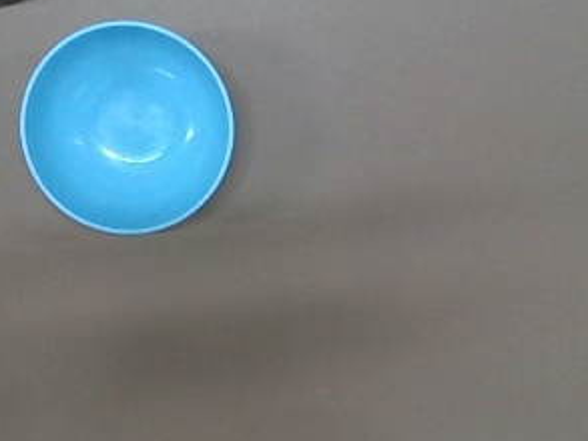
> What's the z-distance of point (354, 339) from the camera? Measure in mm.
The depth is 574 mm.
> What's the z-distance of point (87, 339) from the camera? Measure in mm.
The depth is 561 mm.
> What's the z-distance of point (558, 17) from the camera? Measure in mm.
The depth is 539 mm.
> What's the z-distance of point (404, 109) from the camera? Measure in mm.
The depth is 544 mm.
